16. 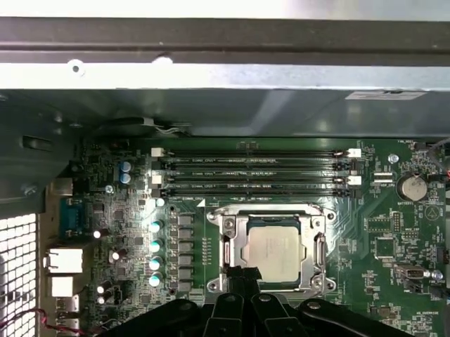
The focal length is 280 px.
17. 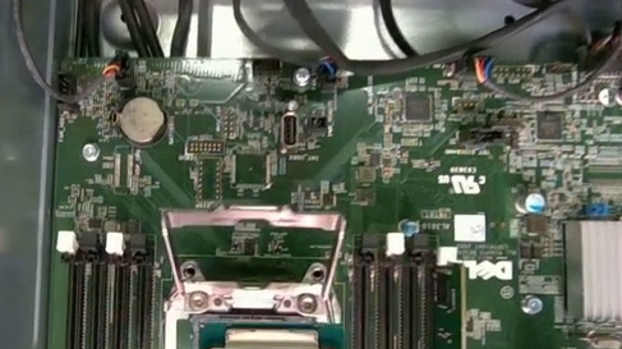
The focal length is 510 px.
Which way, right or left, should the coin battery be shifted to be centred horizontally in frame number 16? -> Left
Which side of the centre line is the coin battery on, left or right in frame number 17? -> Left
